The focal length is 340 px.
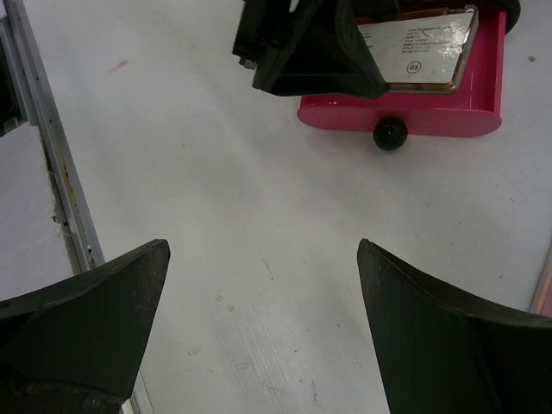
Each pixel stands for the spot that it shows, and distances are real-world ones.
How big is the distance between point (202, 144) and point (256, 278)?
0.165 metres

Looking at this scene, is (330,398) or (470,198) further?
(470,198)

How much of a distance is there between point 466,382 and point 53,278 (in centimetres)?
42.0

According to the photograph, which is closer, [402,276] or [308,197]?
[402,276]

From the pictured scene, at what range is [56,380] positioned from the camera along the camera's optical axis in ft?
0.246

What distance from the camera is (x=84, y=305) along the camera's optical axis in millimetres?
86

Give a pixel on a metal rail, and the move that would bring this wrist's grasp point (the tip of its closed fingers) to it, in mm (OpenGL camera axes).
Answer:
(53, 164), offset (-281, 78, -280)

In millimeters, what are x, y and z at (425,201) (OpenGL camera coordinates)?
(137, 10, -308)

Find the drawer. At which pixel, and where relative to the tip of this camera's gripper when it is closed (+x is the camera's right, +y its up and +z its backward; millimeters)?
(405, 116), offset (121, 101, -149)

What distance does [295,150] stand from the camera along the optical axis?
35.3cm

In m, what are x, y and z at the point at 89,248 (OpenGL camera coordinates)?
(-0.210, -0.041, -0.376)

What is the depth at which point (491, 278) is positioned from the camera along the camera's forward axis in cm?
27.8

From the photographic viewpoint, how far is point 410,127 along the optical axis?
1.031 ft

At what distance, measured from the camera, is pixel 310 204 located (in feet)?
1.089

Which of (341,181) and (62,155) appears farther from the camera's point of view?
(62,155)

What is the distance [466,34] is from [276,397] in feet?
0.981

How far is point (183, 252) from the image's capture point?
347 millimetres

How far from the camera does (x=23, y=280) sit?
1.245ft

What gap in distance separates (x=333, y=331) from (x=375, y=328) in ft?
0.580
